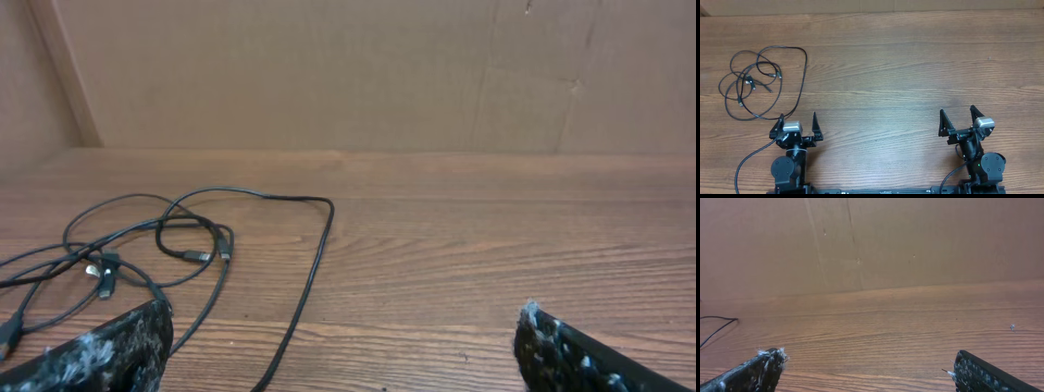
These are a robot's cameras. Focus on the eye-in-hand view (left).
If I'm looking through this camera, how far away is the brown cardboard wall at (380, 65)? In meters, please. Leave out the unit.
0.552

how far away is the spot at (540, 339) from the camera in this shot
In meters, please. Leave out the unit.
0.082

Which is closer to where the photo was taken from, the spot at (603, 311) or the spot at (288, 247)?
spot at (603, 311)

